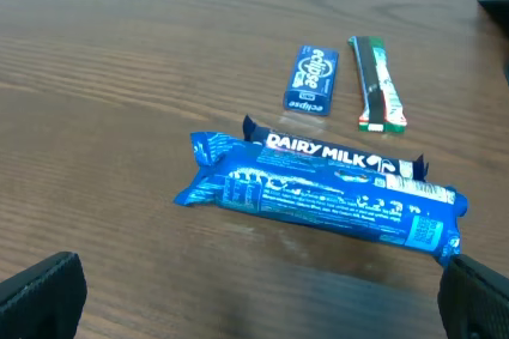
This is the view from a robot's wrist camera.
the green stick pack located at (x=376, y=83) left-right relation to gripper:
right
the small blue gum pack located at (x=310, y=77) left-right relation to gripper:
right
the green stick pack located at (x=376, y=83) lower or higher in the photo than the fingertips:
higher
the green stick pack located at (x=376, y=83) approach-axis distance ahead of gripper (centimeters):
26
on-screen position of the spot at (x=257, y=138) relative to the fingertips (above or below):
above
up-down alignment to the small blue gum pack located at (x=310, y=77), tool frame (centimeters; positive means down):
3
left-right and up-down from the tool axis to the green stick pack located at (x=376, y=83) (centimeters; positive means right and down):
10, 4
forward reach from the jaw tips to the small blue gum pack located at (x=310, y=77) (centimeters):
26
